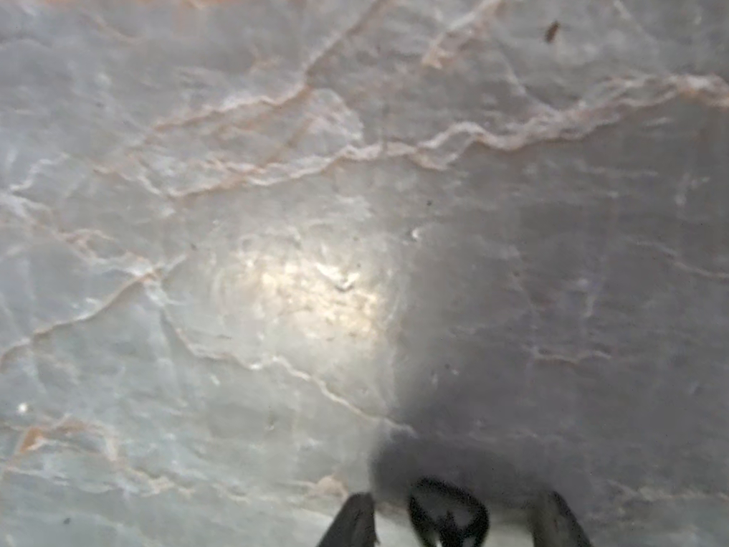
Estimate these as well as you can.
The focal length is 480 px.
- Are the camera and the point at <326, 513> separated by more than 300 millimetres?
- nope
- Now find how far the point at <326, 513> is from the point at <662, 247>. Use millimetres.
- approximately 85 millimetres
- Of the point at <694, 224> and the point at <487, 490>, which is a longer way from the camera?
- the point at <487, 490>
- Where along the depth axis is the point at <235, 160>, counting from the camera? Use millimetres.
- approximately 87 millimetres
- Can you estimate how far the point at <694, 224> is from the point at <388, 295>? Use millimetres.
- approximately 52 millimetres
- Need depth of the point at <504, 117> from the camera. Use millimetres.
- approximately 71 millimetres
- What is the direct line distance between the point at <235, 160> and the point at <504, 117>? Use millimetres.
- approximately 46 millimetres
